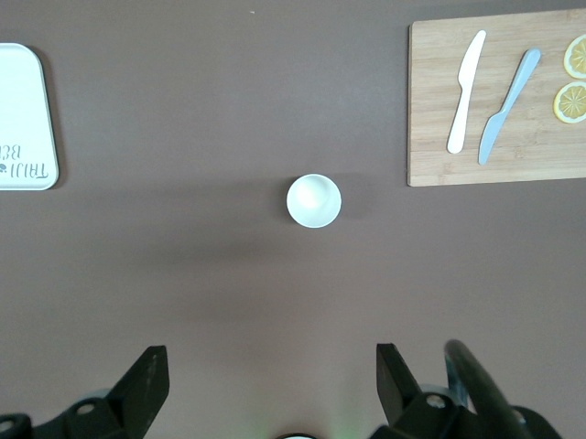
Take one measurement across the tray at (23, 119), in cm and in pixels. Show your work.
Real size ~ 21.6 cm
Opposite edges: (29, 48), (29, 189)
Apparent size = 189 - 48 = 141 px
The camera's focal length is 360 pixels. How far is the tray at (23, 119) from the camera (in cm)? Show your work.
Depth = focal length * real size / apparent size = 360 * 21.6 / 141 = 55.1 cm
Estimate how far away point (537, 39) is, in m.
0.501
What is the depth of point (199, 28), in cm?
52.0
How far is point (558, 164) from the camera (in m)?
0.541
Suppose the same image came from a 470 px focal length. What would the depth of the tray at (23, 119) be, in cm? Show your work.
Depth = focal length * real size / apparent size = 470 * 21.6 / 141 = 72.0 cm
